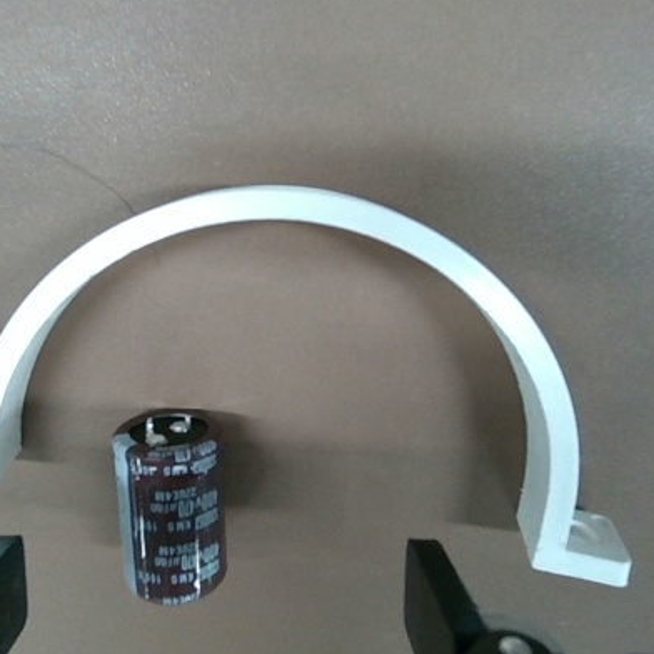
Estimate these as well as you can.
<question>In a horizontally flipped copy of this image, which side of the white curved clamp would the capacitor be on, left or right?</question>
<answer>Right.</answer>
<question>After a vertical cut through the gripper's center, which piece, right or left, should I keep to hold on to the white curved clamp?</question>
<answer>Right.</answer>
